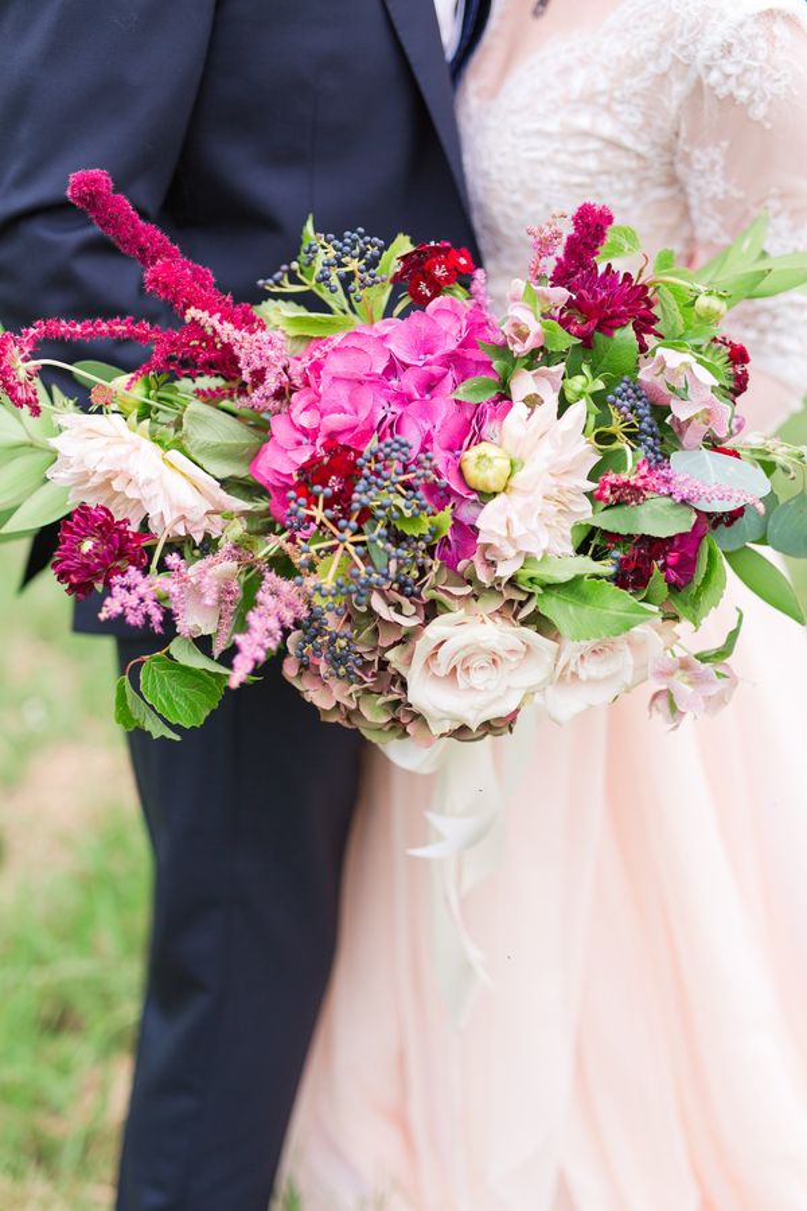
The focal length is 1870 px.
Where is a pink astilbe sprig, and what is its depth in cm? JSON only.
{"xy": [667, 487], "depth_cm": 98.7}
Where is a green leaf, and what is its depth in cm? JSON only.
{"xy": [592, 608], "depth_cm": 98.0}
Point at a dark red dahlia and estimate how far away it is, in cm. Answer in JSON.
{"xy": [608, 306], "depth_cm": 100.3}
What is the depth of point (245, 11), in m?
1.19
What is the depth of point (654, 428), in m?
1.02
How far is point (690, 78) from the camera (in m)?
1.20
